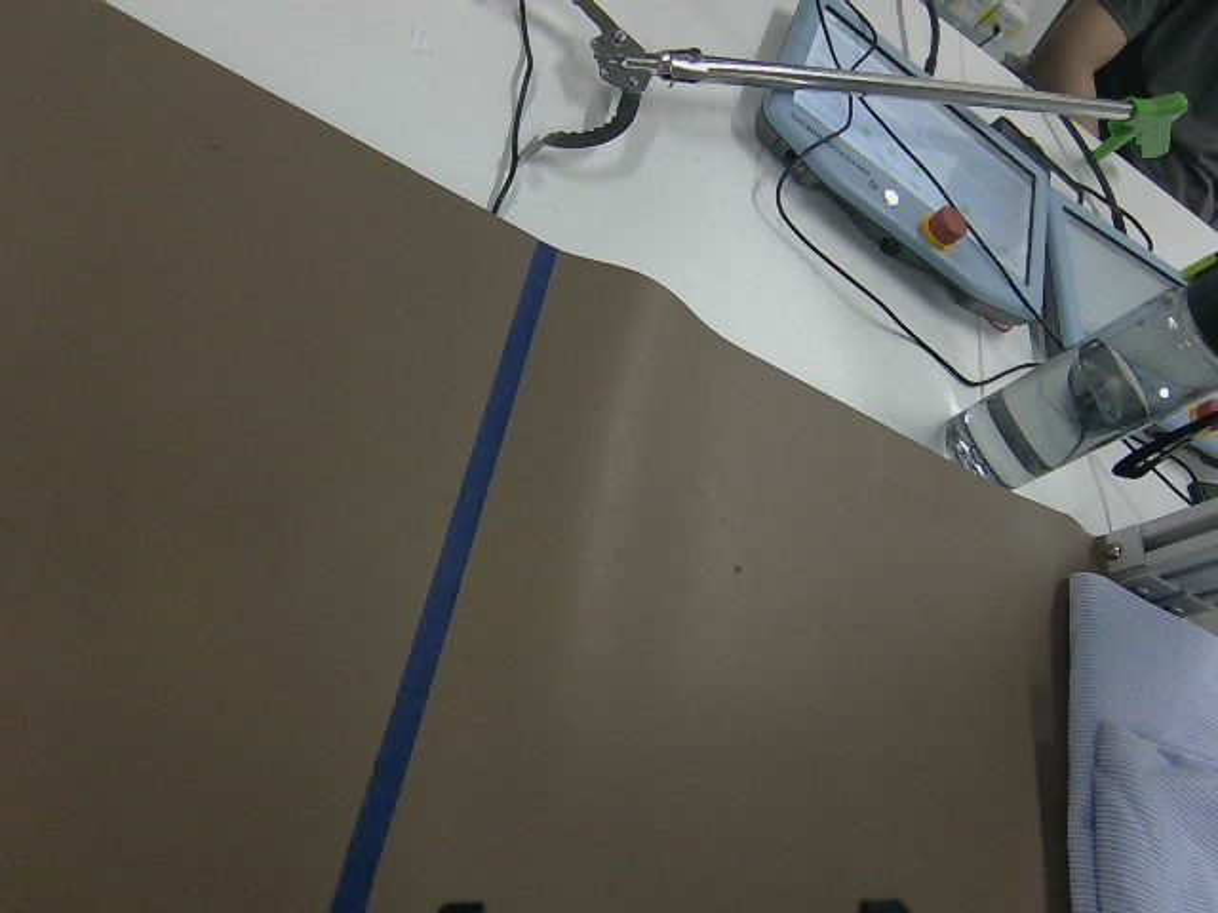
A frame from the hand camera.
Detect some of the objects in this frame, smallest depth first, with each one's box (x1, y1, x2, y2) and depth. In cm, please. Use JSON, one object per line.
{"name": "blue tape strip", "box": [331, 243, 558, 913], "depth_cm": 28.4}
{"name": "striped blue cloth", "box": [1068, 574, 1218, 913], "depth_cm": 43.6}
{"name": "clear water bottle", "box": [946, 272, 1218, 487], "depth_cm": 53.9}
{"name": "metal clamp arm", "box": [626, 49, 1134, 120], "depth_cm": 62.2}

